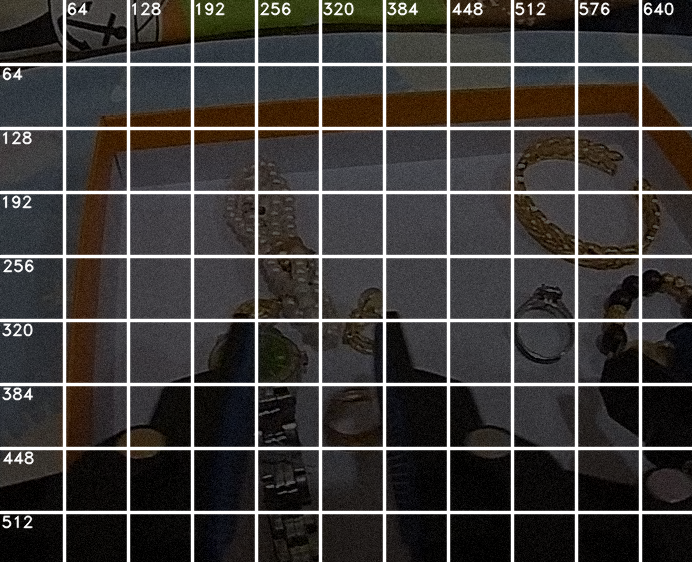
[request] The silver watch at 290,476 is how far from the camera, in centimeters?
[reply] 13.7
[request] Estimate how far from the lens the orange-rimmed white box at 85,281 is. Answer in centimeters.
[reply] 14.4
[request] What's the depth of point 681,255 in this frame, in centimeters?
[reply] 19.7
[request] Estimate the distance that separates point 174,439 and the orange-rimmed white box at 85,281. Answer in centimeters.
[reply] 7.4
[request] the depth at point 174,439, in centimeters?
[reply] 8.7
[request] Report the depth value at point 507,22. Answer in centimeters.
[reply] 33.7
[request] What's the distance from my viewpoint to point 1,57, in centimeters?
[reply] 26.4
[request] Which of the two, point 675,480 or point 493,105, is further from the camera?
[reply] point 493,105
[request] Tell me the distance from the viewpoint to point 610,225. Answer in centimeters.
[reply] 20.3
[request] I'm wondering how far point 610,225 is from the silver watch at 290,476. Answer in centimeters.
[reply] 14.2
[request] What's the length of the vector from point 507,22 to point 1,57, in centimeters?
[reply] 29.8
